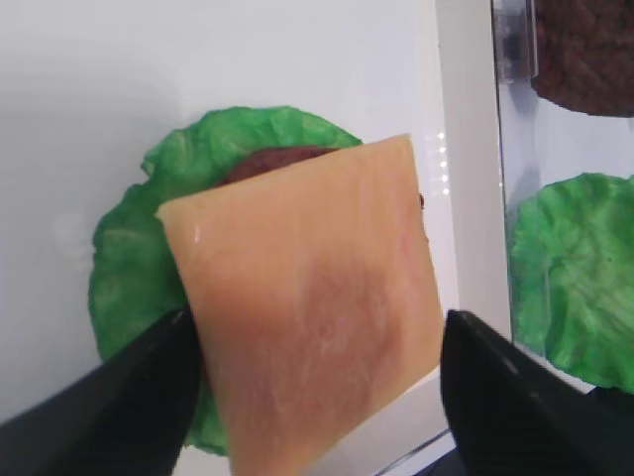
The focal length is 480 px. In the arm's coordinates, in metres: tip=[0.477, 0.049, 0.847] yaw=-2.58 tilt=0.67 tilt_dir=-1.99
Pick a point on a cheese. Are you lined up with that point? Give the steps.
Cheese: at (308, 328)
Spot straight below the gripper: (290, 316)
Gap right in the picture: about 0.005 m
Gap up in the picture: about -0.005 m
Picture right, in the arm's axes = (cos(yaw), sin(yaw)) = (cos(-2.58), sin(-2.58)) = (-0.846, -0.533)
Picture up, in the arm's axes = (-sin(yaw), cos(yaw)) = (0.533, -0.846)
Move = gap right * picture right + gap up * picture up = 0.005 * (-0.846, -0.533) + (-0.005) * (0.533, -0.846) = (-0.007, 0.002) m
Target = tip + move = (0.477, 0.049) + (-0.007, 0.002) = (0.470, 0.051) m
Distance to move = sqrt((-0.007)^2 + 0.002^2) = 0.007 m
Lined up (within 0.02 m)? 0.007 < 0.02, so yes
